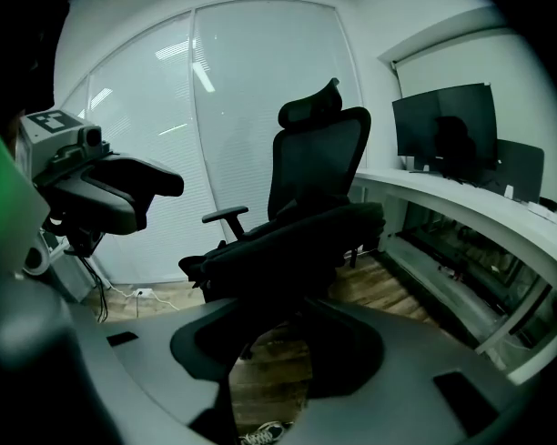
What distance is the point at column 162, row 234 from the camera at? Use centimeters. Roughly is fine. The camera is 97 cm from the point at column 162, row 234.
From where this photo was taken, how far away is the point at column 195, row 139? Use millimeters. I'd estimate 777 mm.
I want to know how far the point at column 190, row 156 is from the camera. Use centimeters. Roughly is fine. 81 cm or so.
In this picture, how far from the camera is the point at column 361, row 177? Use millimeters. Roughly 619 mm from the viewpoint.
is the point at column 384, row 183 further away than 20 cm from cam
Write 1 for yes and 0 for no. 1
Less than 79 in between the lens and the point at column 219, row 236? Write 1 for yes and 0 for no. 1
